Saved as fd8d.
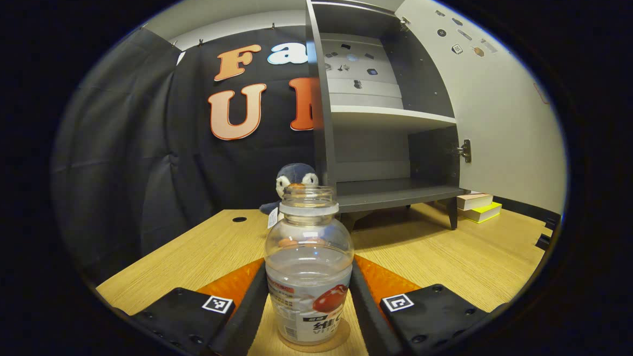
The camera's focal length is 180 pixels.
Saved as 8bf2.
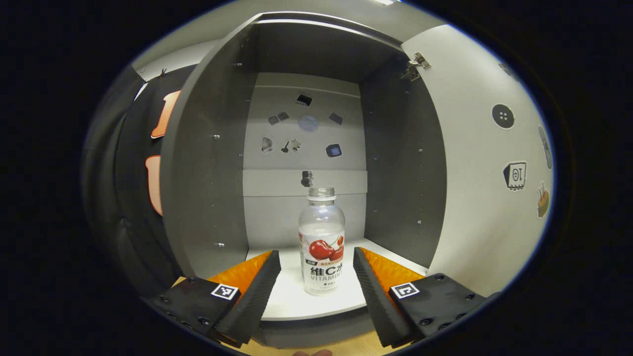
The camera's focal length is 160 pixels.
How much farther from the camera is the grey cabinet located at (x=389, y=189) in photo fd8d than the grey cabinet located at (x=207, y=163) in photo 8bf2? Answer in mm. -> 278 millimetres
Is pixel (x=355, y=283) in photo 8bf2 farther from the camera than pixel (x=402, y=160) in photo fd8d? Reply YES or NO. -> NO
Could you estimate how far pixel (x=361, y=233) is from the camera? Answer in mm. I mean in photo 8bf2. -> 436 millimetres
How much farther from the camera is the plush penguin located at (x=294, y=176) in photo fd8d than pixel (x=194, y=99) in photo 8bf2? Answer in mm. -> 273 millimetres
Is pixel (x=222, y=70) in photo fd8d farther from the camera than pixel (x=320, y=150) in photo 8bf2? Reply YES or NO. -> YES
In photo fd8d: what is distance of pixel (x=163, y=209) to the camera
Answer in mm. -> 565 millimetres
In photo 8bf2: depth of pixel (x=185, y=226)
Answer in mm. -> 102 millimetres
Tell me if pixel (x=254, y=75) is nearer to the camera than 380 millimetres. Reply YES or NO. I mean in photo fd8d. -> NO
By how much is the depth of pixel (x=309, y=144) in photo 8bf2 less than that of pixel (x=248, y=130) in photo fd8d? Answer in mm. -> 307 millimetres
